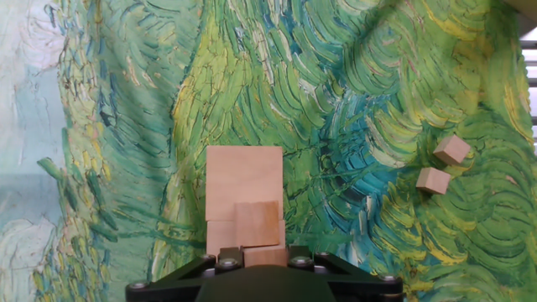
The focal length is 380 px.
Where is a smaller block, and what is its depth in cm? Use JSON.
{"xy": [433, 179], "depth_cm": 35.4}
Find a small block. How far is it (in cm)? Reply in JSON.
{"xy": [256, 215], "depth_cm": 26.9}
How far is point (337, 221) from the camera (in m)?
0.358
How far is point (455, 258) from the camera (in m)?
0.365
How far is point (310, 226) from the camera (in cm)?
35.7
